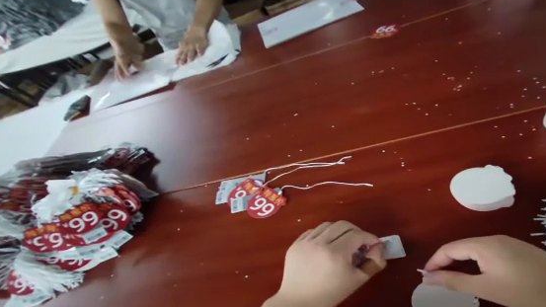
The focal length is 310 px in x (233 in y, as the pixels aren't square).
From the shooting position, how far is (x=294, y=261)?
32.0cm

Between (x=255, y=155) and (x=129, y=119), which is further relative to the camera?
(x=129, y=119)

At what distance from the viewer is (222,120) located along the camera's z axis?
806mm

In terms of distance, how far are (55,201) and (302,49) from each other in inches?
28.29

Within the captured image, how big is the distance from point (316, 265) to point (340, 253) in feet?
0.098

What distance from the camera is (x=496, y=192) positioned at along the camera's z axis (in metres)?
0.317

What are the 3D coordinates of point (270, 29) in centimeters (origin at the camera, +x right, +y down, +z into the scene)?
(1.0, -49.8, 109.7)

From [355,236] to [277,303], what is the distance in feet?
0.399

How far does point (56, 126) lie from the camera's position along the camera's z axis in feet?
4.502

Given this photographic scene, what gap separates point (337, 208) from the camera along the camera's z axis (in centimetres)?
43.5

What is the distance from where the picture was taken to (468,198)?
33.0cm

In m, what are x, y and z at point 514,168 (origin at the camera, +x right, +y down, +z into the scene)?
(0.313, 0.021, 0.349)

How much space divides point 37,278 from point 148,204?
254 mm

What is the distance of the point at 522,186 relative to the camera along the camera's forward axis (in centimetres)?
32.5

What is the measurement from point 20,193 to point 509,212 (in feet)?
2.852

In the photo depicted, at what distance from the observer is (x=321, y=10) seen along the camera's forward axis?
1008 millimetres

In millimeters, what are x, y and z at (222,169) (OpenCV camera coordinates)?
(-95, 47, 656)

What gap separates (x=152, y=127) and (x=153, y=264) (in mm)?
560

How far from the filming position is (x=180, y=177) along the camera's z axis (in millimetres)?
705
